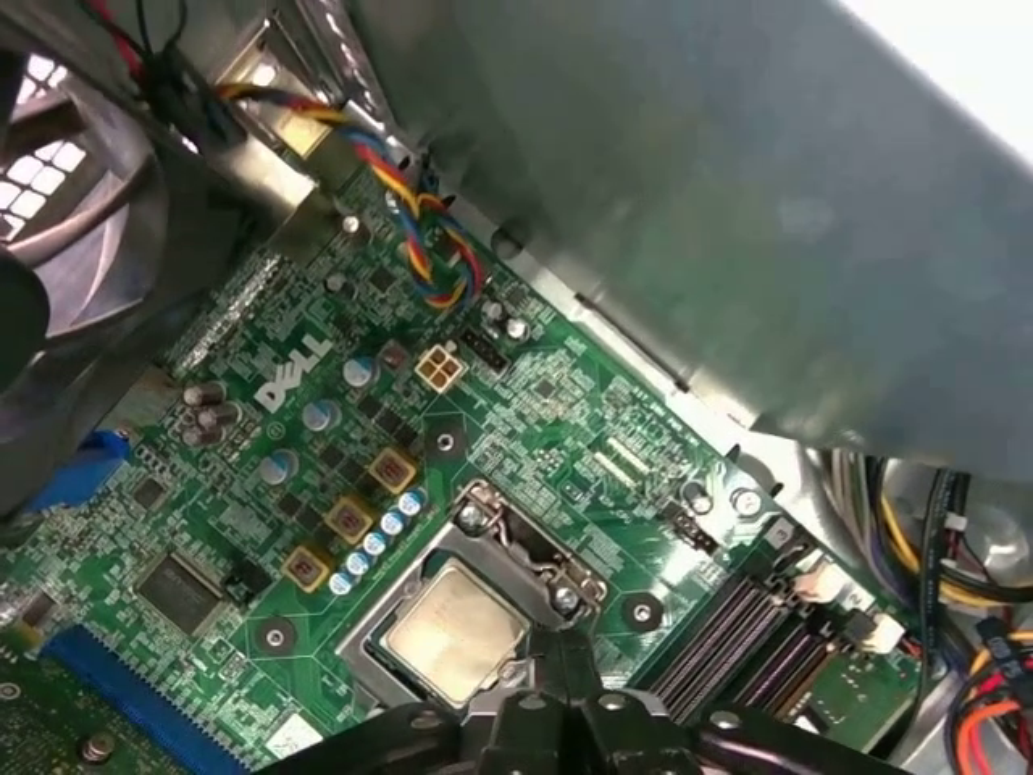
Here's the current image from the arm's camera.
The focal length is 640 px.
If you sort the fan and the cpu by x ascending, which is at index 0, the cpu or the fan?
1) the cpu
2) the fan
Answer: 2) the fan
To drag a cursor across this photo from the cpu to the fan, which way would you move the mouse, right or left?
1) right
2) left
Answer: 2) left
Of the right or left border of the picture, which does the green motherboard at (242, 535) sit nearer to?
1) left
2) right
Answer: 1) left
